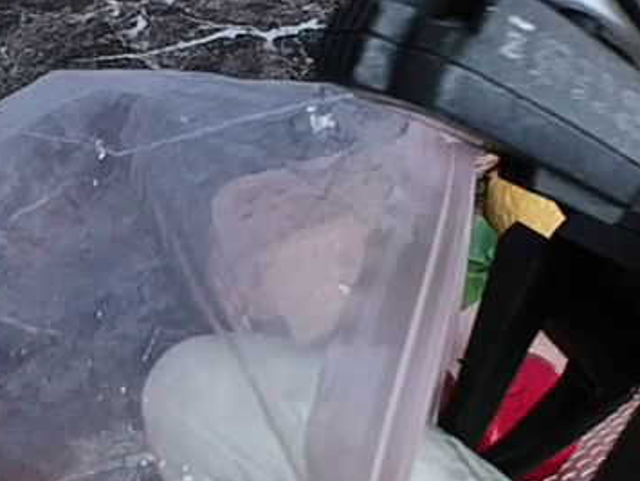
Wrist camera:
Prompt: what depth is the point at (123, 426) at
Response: About 28.7 cm.

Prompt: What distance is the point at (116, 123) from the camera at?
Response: About 35.5 cm.

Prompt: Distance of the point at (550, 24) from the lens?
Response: About 7.4 cm.

